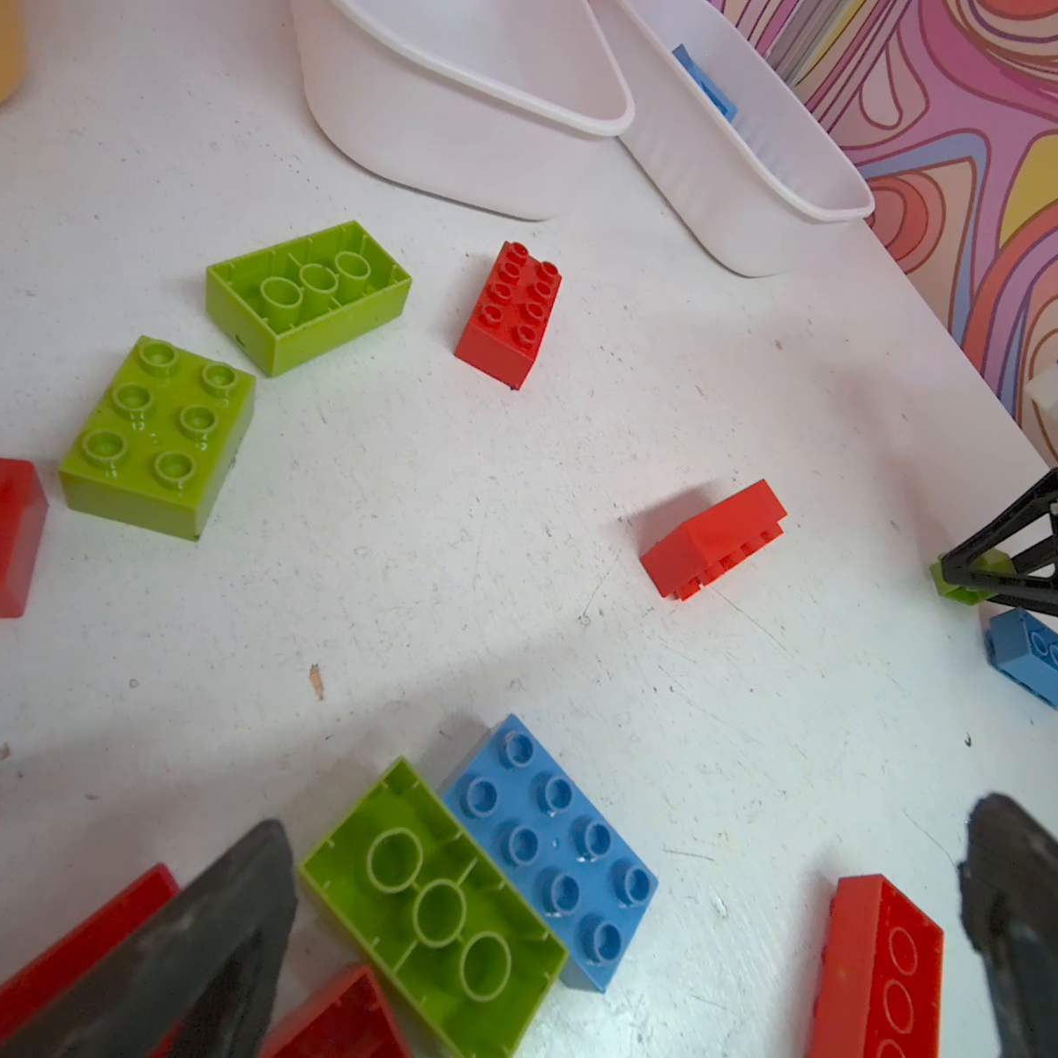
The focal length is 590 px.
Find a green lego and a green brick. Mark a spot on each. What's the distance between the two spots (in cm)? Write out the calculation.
Green lego: pixel (301, 295), depth ≈ 20.7 cm
Green brick: pixel (401, 872), depth ≈ 14.4 cm
Offset in the image plane ≈ 16.2 cm
Depth offset = 20.7 - 14.4 = 6.3 cm
Distance = √(offset in the image plane² + depth offset²) = √(16.2² + 6.3²) = 17.4 cm
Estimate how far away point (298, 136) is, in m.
0.275
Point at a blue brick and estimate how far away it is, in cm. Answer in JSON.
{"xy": [518, 806], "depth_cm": 16.4}
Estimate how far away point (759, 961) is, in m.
0.198
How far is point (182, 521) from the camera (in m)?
0.165
